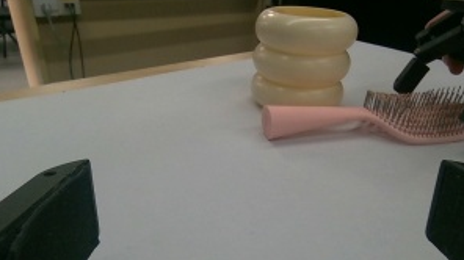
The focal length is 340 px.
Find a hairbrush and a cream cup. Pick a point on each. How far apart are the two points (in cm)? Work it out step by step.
Hairbrush: at (416, 116), depth ~ 33.7 cm
Cream cup: at (304, 30), depth ~ 31.3 cm
Offset across the image ~ 13.9 cm
Depth offset = 33.7 - 31.3 = 2.4 cm
Total distance = sqrt(offset across the image**2 + depth offset**2) = sqrt(13.9**2 + 2.4**2) = 14.1 cm
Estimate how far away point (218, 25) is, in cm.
177.4
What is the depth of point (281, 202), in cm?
23.9
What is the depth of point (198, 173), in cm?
26.7
